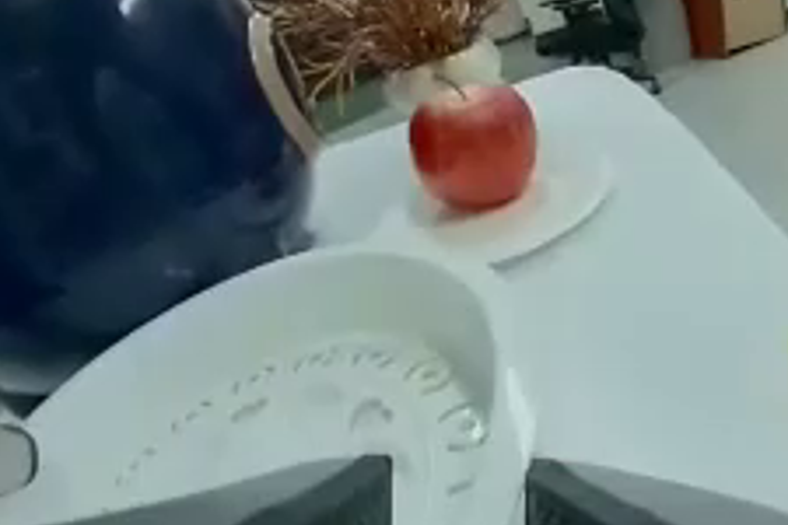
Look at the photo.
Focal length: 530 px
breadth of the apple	7.1cm
